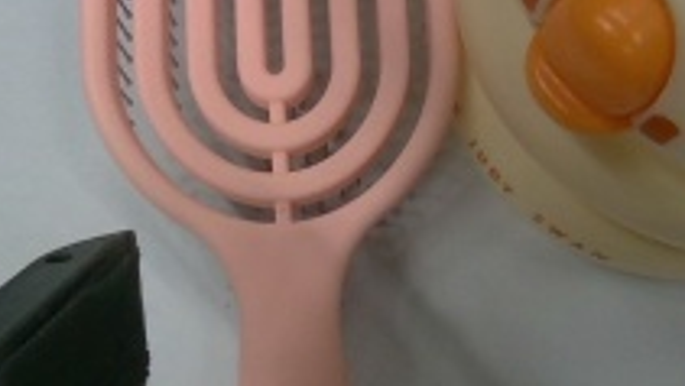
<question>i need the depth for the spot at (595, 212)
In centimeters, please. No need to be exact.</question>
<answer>13 cm</answer>
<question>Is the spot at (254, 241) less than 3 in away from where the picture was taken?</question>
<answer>Nope</answer>
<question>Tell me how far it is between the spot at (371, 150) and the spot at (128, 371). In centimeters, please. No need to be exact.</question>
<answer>7 cm</answer>
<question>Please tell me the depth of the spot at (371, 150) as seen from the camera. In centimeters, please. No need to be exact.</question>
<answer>14 cm</answer>
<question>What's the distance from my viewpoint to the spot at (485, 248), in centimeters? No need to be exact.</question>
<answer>16 cm</answer>
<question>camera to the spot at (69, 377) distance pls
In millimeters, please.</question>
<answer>67 mm</answer>
